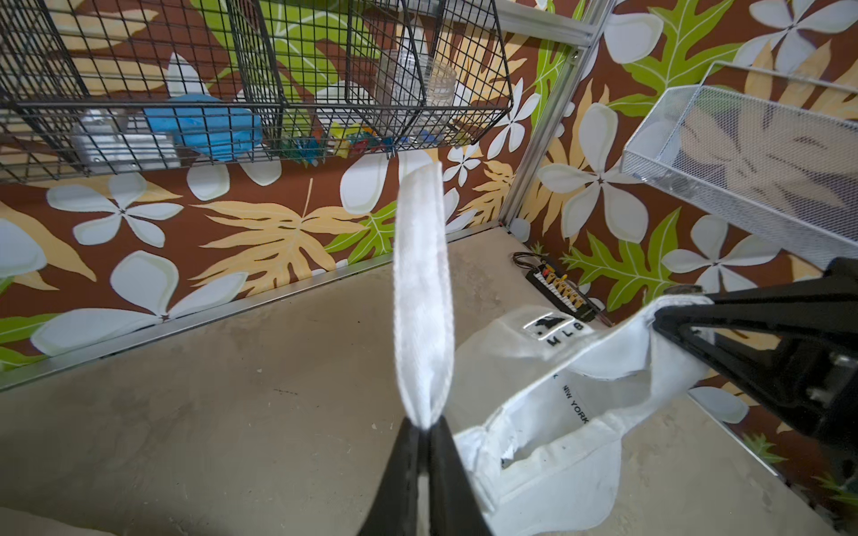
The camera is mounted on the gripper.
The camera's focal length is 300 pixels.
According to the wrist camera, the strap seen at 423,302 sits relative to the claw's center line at four centimetres up.
